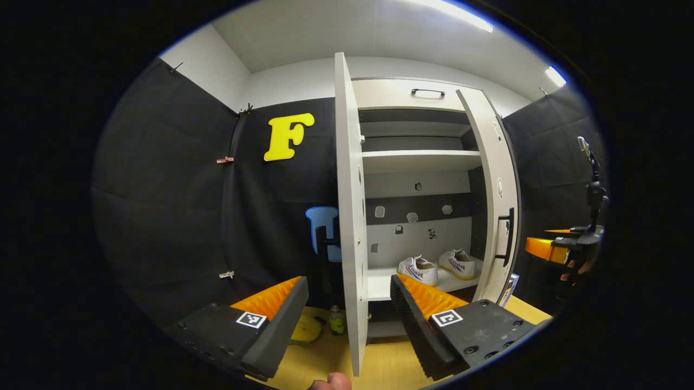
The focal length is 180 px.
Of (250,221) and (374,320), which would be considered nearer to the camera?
(374,320)

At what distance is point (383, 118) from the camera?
0.519 meters

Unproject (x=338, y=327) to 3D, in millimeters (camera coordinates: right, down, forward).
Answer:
(-36, 598, 513)

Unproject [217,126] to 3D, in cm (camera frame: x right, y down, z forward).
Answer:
(-74.7, -46.7, 71.5)

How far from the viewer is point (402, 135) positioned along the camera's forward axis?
688mm

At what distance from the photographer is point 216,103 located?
659 mm

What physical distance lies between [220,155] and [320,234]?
0.758 metres

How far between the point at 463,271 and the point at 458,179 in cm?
45.8

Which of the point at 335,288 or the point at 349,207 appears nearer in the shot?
the point at 349,207

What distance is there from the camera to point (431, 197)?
67.1cm

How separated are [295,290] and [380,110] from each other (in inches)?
21.27

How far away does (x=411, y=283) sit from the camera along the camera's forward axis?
0.118 meters

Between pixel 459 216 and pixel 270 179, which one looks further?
pixel 270 179

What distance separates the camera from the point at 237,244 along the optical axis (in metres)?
0.781

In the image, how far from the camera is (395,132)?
2.163 feet

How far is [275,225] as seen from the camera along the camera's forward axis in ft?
2.727

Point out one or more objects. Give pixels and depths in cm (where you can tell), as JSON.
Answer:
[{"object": "yellow floor", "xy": [379, 363]}, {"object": "cabinet", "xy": [417, 162], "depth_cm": 53.1}, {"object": "small green bottle", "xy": [336, 320], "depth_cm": 52.5}]

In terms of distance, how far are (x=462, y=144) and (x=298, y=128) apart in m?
0.860
